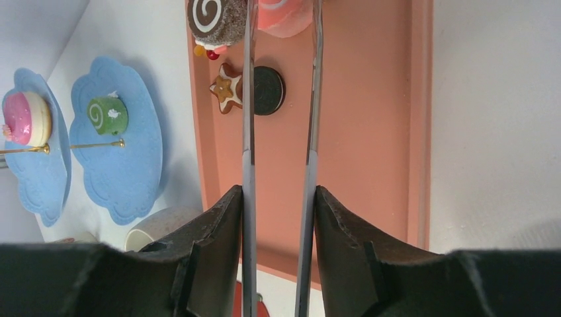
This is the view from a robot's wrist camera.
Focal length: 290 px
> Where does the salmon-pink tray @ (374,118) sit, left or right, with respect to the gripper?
right
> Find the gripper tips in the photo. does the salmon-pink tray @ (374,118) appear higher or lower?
higher
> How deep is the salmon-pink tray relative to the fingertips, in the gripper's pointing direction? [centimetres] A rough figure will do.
9
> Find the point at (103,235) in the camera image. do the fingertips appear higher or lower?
higher
